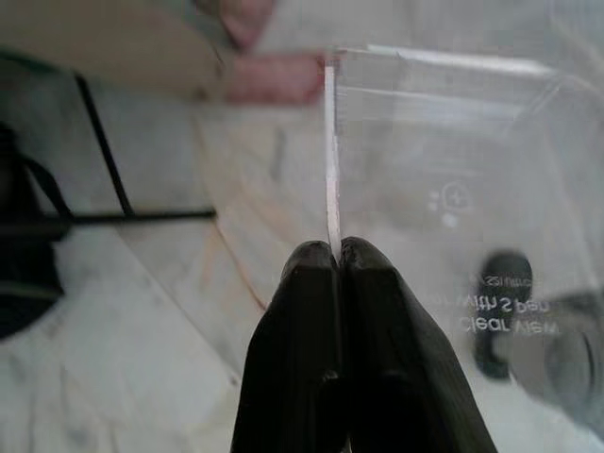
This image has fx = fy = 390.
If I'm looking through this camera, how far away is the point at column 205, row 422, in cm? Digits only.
76.4
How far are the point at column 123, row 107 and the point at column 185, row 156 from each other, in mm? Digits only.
198
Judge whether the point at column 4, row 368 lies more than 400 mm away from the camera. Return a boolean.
True
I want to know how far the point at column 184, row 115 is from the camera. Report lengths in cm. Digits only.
82.9
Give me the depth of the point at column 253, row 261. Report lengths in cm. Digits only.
73.7
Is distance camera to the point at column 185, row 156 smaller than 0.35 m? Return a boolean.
False
